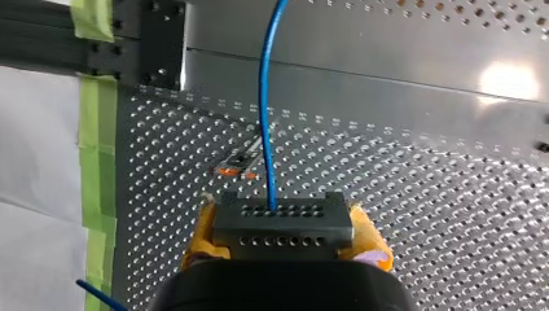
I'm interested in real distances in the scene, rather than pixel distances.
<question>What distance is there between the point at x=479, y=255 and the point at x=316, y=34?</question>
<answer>Approximately 32.8 cm.</answer>
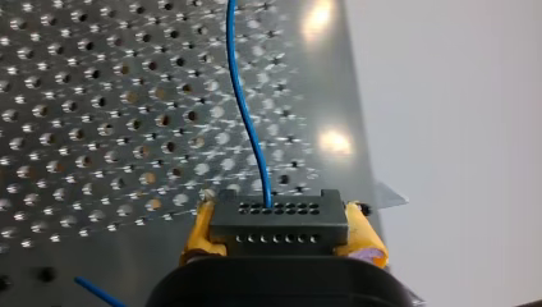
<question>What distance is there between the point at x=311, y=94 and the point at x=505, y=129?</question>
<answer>Approximately 18.5 cm.</answer>
